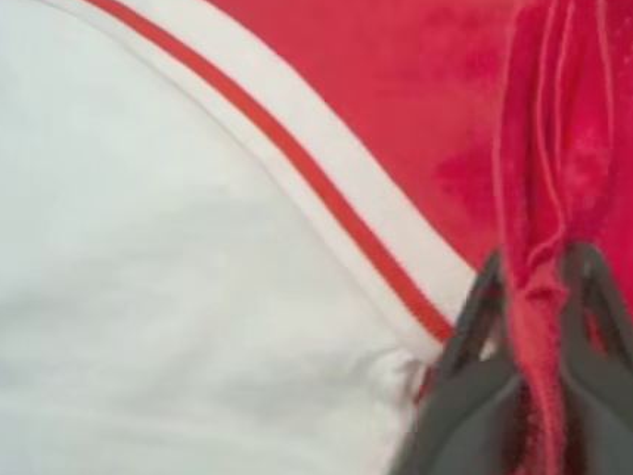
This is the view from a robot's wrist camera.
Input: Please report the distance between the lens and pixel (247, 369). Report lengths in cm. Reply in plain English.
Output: The camera is separated from pixel (247, 369) by 15.5 cm.
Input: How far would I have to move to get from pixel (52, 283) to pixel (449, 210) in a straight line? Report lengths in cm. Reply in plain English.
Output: The vector from pixel (52, 283) to pixel (449, 210) has a length of 8.8 cm.
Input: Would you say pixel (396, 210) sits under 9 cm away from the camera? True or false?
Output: False
